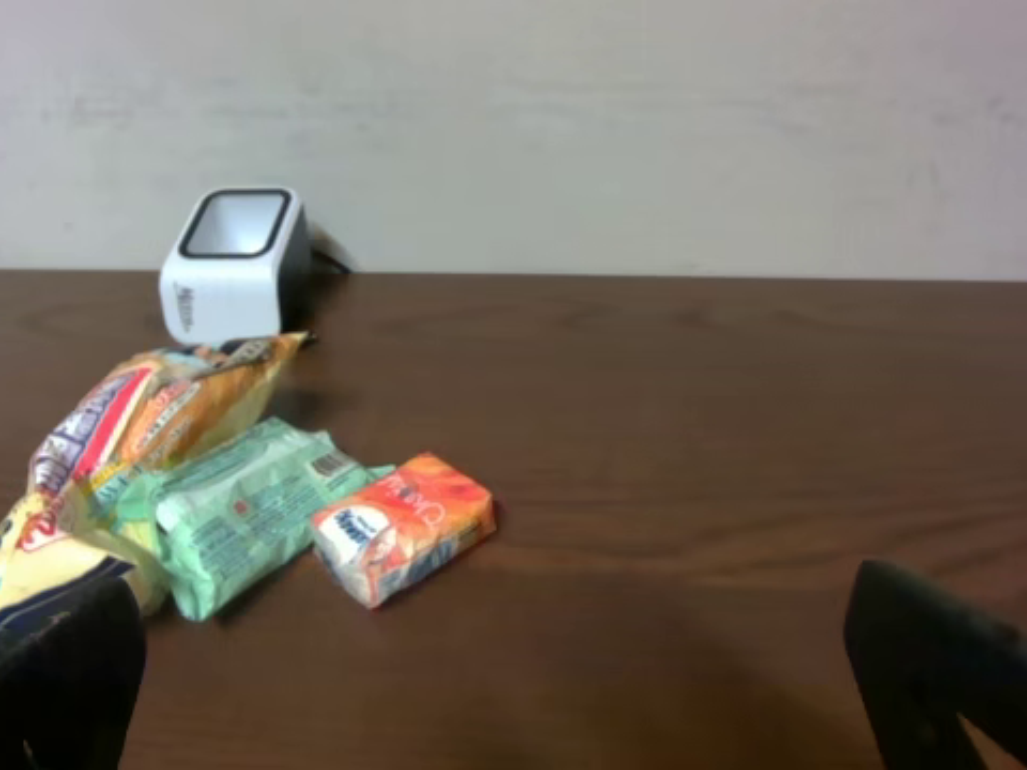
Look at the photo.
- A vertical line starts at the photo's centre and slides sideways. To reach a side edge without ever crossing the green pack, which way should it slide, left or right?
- Right.
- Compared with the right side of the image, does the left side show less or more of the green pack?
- More.
